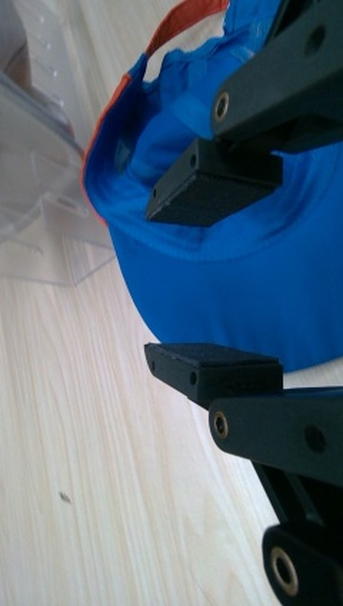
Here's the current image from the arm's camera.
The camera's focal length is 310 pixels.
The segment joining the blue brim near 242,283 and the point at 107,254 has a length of 0.128 meters.
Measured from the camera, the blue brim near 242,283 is 0.173 meters away.
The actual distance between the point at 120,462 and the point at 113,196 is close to 0.187 meters.
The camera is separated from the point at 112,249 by 0.239 meters.
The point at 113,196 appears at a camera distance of 0.197 meters.
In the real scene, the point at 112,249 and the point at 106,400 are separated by 0.118 meters, point to point.
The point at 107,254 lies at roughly 0.256 meters from the camera.
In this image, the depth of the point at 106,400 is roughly 0.242 meters.
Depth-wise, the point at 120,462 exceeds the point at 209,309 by 0.056 meters.
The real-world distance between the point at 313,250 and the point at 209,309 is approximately 0.062 meters.
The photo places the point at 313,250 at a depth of 0.159 meters.
